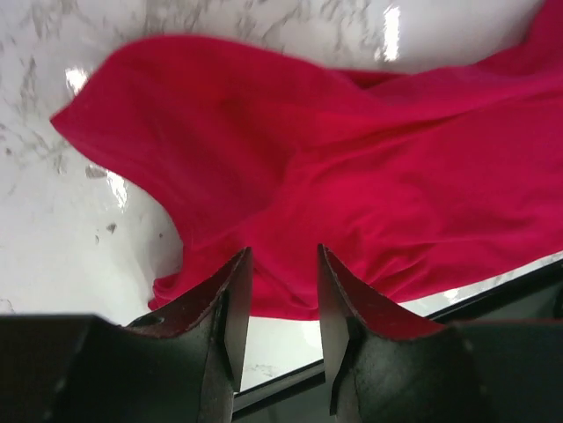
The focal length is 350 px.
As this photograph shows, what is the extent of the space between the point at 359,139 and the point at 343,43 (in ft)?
0.190

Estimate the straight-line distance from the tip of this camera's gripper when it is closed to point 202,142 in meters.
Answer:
0.068

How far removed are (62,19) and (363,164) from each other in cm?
17.9

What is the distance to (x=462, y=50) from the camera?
22.4 cm

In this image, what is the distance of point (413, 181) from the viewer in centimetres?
25.3

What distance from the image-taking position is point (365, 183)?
238mm

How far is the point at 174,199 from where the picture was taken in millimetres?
182

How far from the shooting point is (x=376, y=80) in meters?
0.203

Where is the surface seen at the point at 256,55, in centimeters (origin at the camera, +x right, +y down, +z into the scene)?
(-1.4, -7.6, 16.6)

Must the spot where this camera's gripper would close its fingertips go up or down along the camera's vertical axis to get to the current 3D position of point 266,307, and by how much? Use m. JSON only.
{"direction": "down", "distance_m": 0.048}

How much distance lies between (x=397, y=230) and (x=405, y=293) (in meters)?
0.066

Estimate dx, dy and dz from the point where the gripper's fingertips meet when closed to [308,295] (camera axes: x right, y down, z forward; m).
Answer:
(0.016, 0.037, 0.083)

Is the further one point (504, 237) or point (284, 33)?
point (504, 237)

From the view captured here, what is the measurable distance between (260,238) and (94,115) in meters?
0.111

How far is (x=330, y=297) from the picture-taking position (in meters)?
0.103

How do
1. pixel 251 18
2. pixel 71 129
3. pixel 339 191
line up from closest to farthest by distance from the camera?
pixel 71 129, pixel 251 18, pixel 339 191

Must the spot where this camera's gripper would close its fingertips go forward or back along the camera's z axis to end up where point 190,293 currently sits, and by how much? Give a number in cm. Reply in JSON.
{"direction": "back", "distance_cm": 5.4}

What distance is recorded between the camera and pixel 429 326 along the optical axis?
0.073 meters

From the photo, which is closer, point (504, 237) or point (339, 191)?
point (339, 191)

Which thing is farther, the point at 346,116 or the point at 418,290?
the point at 418,290

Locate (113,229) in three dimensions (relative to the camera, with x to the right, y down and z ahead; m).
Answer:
(-0.101, 0.010, 0.199)

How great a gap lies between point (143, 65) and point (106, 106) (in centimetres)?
2.5

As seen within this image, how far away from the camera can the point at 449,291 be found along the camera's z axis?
33.1 cm

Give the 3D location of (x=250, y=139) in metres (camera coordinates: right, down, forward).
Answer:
(-0.019, -0.038, 0.182)

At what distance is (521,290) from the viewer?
38.0 cm

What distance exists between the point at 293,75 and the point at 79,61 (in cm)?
10.2

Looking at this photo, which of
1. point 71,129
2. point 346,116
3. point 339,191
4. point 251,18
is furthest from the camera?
point 339,191
